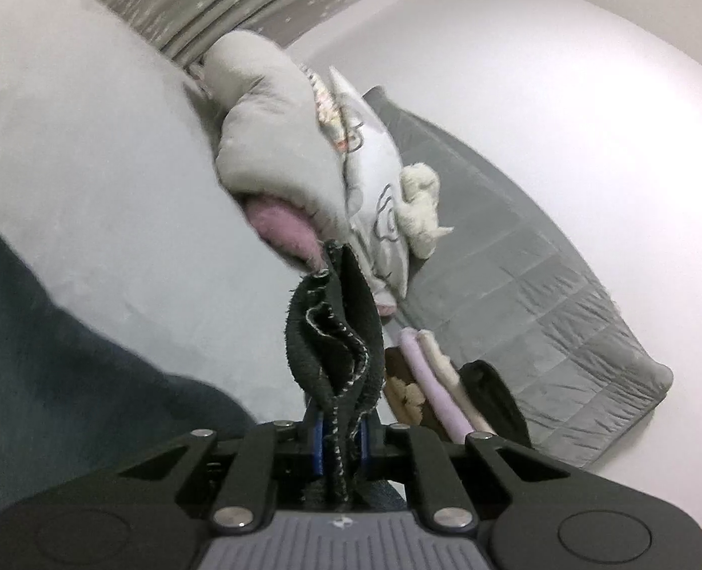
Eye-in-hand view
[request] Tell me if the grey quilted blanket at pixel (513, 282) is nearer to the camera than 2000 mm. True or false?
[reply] true
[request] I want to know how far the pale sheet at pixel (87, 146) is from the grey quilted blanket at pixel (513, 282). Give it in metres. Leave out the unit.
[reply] 1.089
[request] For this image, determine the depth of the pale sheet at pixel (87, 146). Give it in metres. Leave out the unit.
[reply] 0.344
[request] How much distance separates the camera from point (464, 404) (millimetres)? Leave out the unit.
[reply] 640
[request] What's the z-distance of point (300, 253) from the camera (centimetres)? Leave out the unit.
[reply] 75.2
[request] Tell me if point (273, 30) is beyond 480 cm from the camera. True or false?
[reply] false
